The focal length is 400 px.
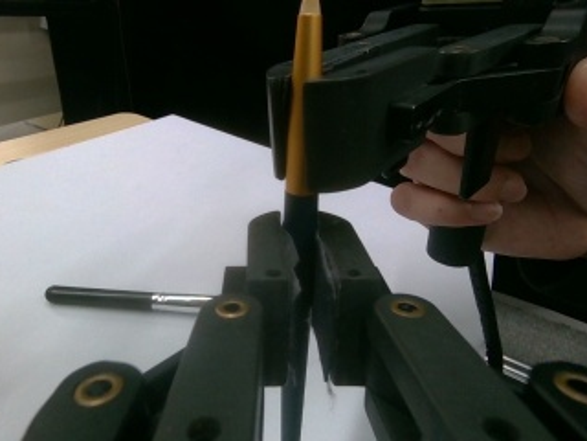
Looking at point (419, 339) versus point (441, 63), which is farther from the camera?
point (441, 63)

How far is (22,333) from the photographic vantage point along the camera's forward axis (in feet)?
0.778

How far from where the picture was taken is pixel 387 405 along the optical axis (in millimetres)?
74

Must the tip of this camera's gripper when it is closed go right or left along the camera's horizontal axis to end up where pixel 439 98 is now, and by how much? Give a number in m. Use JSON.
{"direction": "right", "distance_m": 0.035}

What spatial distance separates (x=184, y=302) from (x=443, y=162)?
193 mm

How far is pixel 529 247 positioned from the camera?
21.7 centimetres

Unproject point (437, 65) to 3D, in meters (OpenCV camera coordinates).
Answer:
(0.035, -0.038, 0.101)

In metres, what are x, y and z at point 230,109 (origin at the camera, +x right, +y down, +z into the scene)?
(-0.192, -0.332, 1.181)

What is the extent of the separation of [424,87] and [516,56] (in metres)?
0.032

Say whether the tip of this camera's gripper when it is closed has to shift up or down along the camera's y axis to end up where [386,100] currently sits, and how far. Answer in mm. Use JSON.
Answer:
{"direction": "up", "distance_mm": 33}

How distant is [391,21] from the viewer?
15.7cm

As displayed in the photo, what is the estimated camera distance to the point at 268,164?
1.757 ft

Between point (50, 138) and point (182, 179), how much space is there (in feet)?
0.757

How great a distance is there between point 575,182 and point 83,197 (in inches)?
15.28

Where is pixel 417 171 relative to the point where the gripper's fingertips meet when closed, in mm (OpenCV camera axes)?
(57, -30, 75)

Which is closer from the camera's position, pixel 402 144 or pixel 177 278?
pixel 402 144

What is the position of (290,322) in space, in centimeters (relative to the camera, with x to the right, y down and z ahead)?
(-0.1, 2.0, 8.0)

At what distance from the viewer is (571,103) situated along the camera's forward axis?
0.116 meters

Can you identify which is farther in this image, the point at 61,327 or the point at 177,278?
the point at 177,278

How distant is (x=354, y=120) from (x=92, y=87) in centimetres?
145.9

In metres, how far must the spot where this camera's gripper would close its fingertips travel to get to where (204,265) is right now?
0.231

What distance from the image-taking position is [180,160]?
49.3cm

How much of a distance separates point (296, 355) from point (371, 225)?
0.354 meters

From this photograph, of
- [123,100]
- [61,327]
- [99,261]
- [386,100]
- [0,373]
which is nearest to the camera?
[386,100]

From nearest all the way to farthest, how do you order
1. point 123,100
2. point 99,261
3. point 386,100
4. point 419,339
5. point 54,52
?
1. point 419,339
2. point 386,100
3. point 99,261
4. point 54,52
5. point 123,100

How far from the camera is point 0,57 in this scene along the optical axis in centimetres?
136.7

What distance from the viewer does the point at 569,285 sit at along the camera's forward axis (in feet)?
0.792
